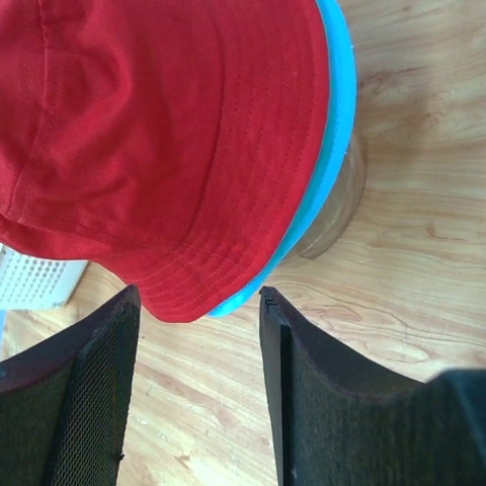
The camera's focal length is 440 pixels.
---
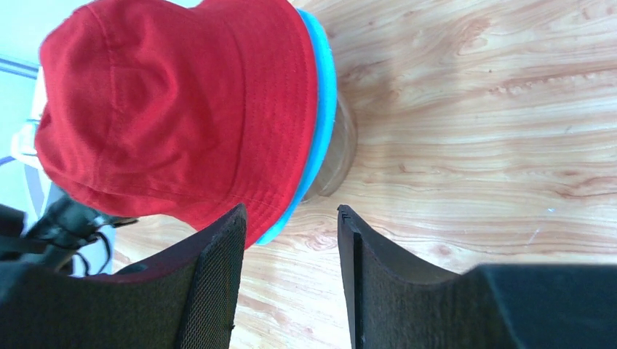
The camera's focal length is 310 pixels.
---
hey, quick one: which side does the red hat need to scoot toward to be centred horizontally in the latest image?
Right
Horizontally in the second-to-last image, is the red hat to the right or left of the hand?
Left
